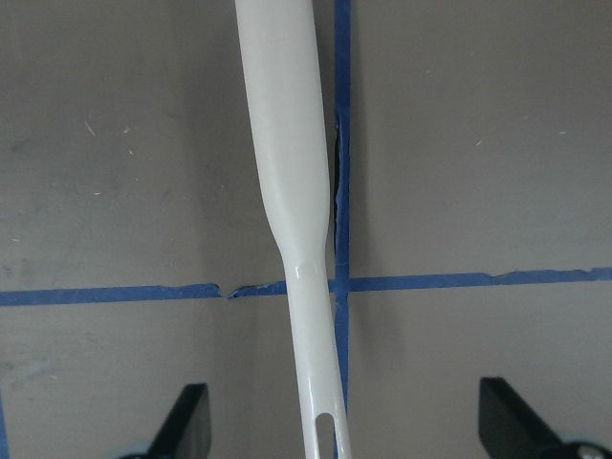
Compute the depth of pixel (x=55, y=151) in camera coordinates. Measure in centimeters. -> 27.1 cm
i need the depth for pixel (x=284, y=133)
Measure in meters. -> 0.231 m
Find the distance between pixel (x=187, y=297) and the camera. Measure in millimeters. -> 297 mm
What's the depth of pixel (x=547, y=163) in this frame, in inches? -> 11.9 in
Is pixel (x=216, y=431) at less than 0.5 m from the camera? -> yes
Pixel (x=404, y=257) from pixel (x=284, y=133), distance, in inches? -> 5.1 in
